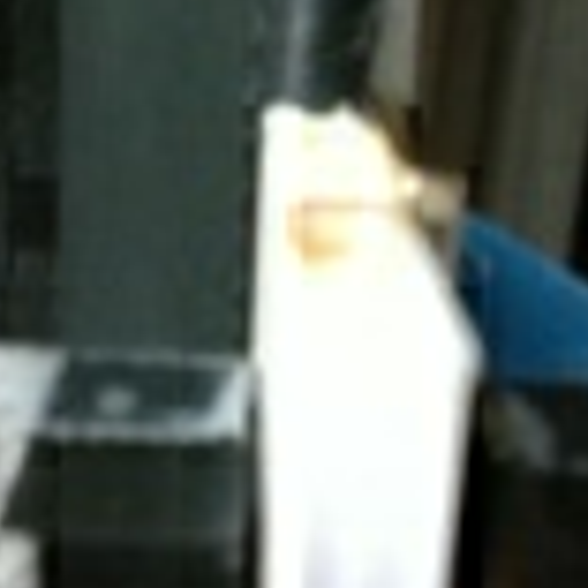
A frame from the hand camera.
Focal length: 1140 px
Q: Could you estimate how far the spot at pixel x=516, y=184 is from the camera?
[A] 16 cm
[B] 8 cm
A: B
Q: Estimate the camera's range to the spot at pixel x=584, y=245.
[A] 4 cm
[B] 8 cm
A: B
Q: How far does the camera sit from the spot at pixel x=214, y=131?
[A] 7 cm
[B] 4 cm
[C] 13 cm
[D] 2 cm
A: C
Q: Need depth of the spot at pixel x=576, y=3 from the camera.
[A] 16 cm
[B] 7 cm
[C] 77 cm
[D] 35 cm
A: B
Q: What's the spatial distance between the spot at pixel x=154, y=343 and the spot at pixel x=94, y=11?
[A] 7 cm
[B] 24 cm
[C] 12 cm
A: A
